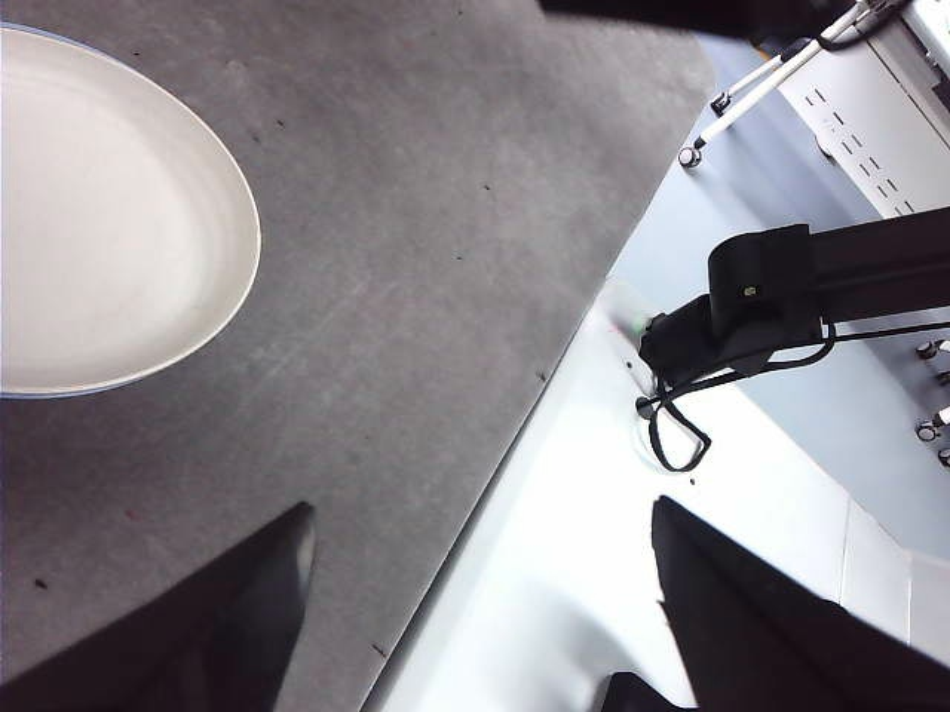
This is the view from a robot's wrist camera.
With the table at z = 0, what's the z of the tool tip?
The fingertips are 0.24 meters off the table.
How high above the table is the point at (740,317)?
Measured up from the table, the point at (740,317) is at 0.11 meters.
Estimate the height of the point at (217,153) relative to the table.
Relative to the table, the height of the point at (217,153) is 0.03 meters.
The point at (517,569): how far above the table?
The point at (517,569) is 0.00 meters above the table.
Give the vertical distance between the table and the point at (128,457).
The point at (128,457) is 0.00 meters above the table.
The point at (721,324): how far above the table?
Measured up from the table, the point at (721,324) is at 0.10 meters.
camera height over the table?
The camera is 0.35 meters above the table.
